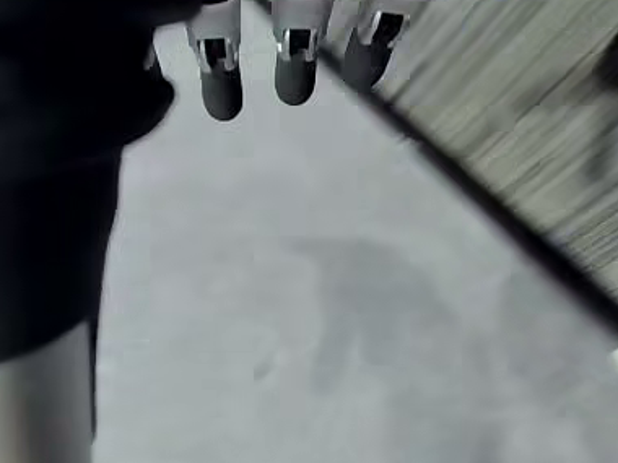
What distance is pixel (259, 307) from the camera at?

I'd say 17.3 in.

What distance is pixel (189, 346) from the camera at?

I'd say 15.6 in.

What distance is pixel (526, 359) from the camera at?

I'd say 21.7 in.

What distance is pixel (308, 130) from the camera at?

I'd say 24.7 in.

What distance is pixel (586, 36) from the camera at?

I'd say 23.3 in.

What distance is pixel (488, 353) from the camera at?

I'd say 20.9 in.

